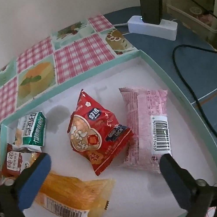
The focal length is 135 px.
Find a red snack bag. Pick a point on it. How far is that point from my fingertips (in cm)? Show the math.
Where the fingertips would meet: at (104, 151), depth ~ 12.9 cm
Red snack bag: at (97, 131), depth ~ 14.0 cm
Forward = object depth - fingertip depth = 14.0 - 12.9 = 1.1 cm
Right of the fingertips ~ -0.8 cm
Down from the fingertips ~ -1.9 cm
Straight-line distance = sqrt(forward**2 + right**2 + down**2) = sqrt(1.1**2 + (-0.8)**2 + (-1.9)**2) = 2.3 cm
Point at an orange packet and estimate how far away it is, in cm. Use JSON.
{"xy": [75, 192], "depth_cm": 11.8}
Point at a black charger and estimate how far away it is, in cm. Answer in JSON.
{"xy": [152, 20], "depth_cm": 22.5}
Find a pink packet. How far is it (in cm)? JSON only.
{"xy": [145, 122], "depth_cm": 13.5}
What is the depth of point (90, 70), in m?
0.204
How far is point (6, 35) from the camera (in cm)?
29.5
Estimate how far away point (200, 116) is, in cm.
15.8
